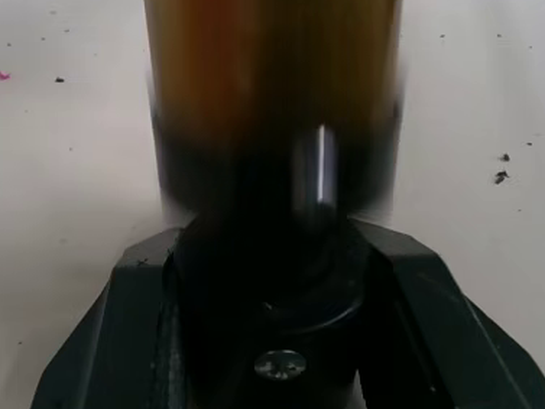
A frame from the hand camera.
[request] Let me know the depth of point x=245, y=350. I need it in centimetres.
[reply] 7cm
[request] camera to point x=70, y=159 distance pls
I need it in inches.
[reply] 5in
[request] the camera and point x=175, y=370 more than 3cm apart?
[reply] yes
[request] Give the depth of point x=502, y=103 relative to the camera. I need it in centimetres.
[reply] 16cm
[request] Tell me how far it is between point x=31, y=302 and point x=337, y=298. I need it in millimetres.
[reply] 62mm
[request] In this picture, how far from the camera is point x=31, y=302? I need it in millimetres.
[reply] 105mm
